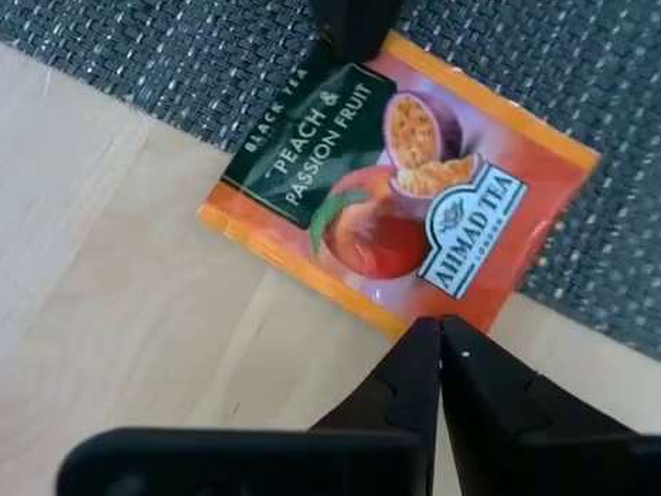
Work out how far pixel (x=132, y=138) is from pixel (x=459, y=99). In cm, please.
That's roughly 9.3 cm.

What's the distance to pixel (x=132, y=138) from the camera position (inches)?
Close to 5.4 in.

